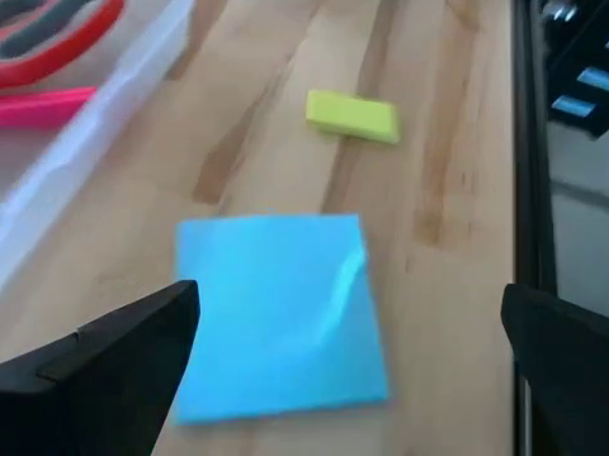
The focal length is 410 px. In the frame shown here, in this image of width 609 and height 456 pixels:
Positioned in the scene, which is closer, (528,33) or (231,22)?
(231,22)

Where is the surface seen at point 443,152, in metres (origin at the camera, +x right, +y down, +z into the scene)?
(0.075, -0.041, 0.219)

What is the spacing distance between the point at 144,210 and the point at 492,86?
21.6 centimetres

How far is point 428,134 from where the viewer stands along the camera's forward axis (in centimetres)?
22.4

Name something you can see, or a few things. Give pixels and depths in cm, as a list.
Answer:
- pink pen (10, 108): 17.3 cm
- red-handled scissors (28, 37): 17.9 cm
- tiny yellow block (353, 114): 21.5 cm
- black frame rail (524, 190): 21.3 cm

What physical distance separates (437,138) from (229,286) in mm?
139

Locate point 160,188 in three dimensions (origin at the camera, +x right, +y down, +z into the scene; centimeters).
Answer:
(-6.4, -1.8, 18.5)

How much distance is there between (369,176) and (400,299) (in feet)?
0.210

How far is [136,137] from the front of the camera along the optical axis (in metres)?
0.196

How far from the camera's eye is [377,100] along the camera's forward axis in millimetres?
231

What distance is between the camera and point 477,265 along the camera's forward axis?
0.614 ft

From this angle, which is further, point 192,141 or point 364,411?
point 192,141

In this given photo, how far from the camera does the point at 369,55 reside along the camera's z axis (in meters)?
0.249

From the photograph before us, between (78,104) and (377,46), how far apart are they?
172 mm

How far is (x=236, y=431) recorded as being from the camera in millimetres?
142

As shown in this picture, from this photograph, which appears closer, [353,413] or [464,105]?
[353,413]

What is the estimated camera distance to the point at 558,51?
445 mm

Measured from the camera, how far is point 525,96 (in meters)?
0.251
